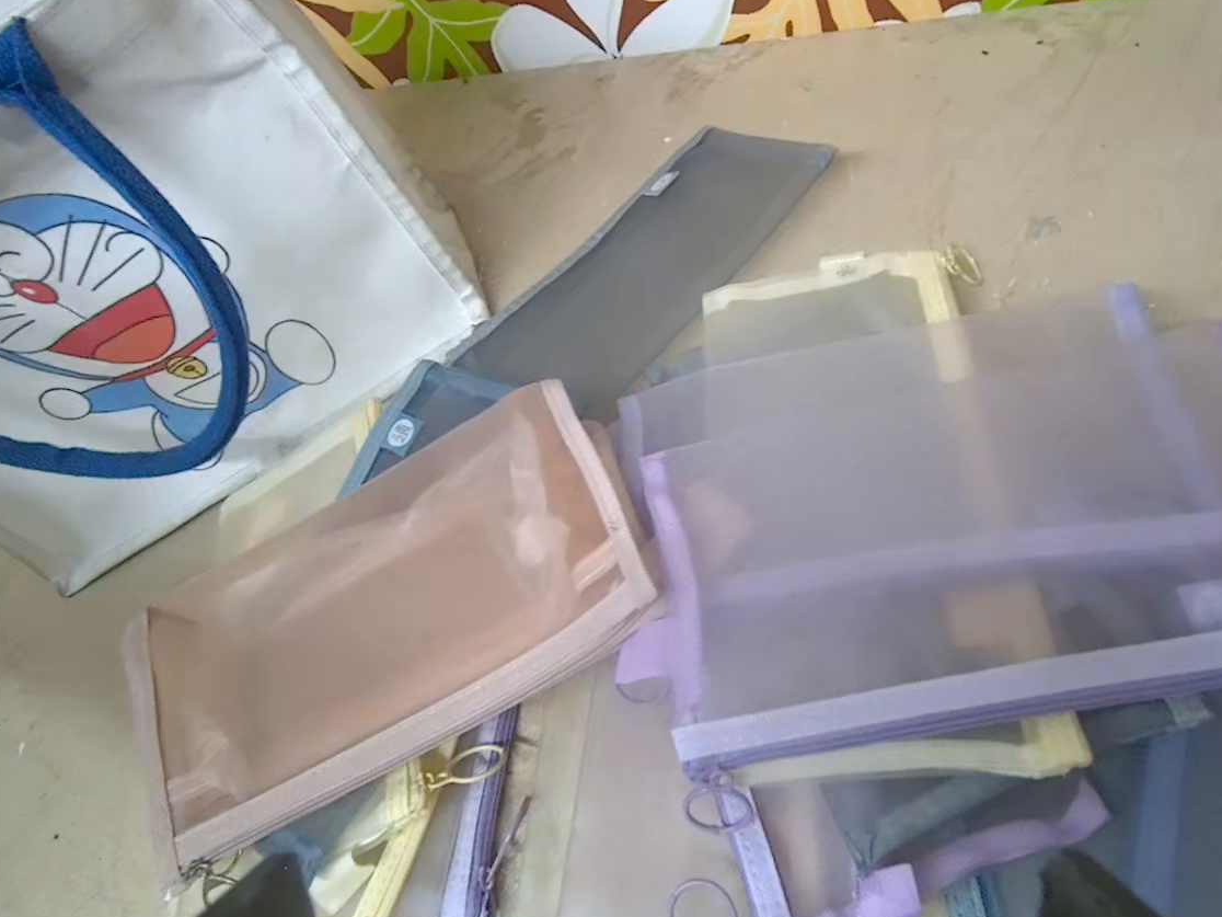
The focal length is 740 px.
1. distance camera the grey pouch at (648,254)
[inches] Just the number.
17.5
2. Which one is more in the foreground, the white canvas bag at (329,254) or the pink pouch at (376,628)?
pink pouch
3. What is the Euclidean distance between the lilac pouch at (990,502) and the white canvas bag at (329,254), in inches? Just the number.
13.8
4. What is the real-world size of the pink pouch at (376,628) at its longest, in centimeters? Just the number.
22.0
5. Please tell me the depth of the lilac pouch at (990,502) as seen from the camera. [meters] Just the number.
0.262
